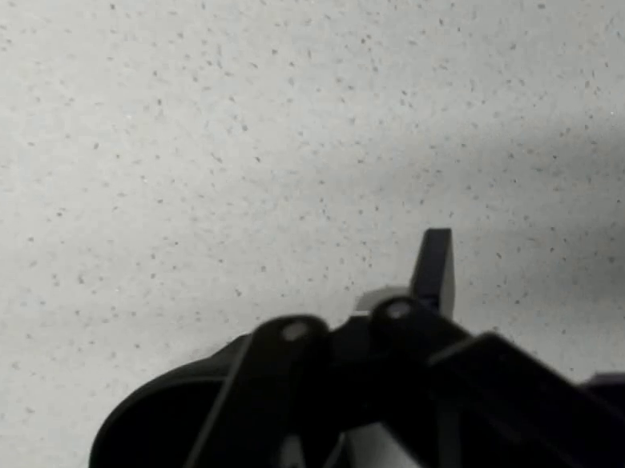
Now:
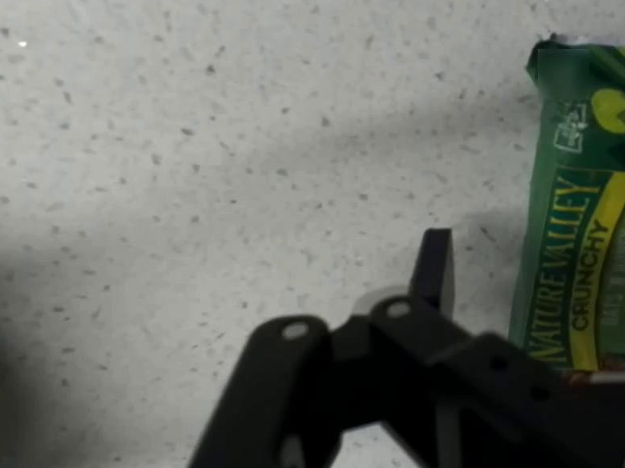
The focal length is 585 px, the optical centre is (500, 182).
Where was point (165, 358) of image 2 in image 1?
hidden
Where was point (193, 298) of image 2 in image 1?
hidden
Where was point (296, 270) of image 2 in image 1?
hidden
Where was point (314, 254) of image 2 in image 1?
hidden
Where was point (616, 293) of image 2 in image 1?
out of view
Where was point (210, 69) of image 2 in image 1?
[517, 302]
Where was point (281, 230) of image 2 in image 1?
hidden
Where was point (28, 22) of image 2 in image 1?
hidden
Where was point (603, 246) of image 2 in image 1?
out of view
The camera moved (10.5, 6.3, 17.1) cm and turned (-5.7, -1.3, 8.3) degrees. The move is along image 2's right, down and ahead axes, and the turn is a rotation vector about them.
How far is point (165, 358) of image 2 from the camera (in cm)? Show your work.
In image 1: hidden, so can't triangulate
Depth by eye ~ 19.6 cm
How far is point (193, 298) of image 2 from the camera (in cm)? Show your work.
In image 1: hidden, so can't triangulate
Depth by eye ~ 18.9 cm
